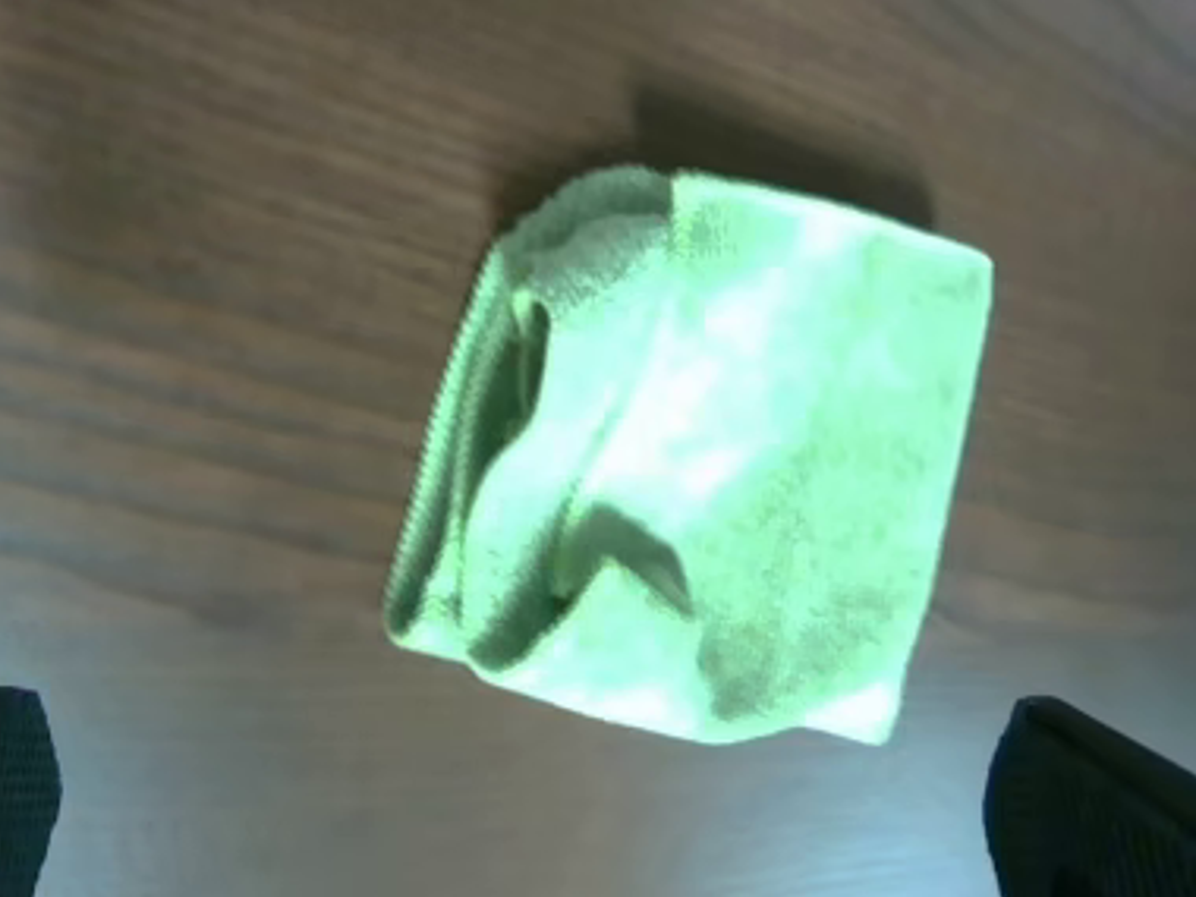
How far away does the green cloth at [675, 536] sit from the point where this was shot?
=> 26.1 cm
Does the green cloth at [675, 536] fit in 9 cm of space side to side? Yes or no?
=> no
